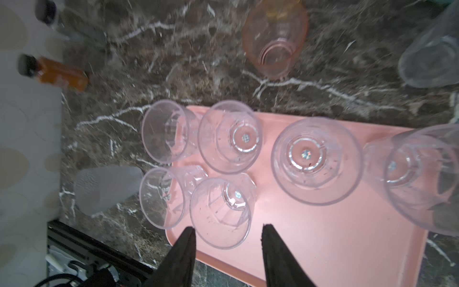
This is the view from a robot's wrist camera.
**If the gripper were to line up with the salmon-pink tray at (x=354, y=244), would it shift left or right?**
right

**Along the tool's pointing axis, how far past the tip is the salmon-pink tray (m)? Leave out the unit.**
0.078

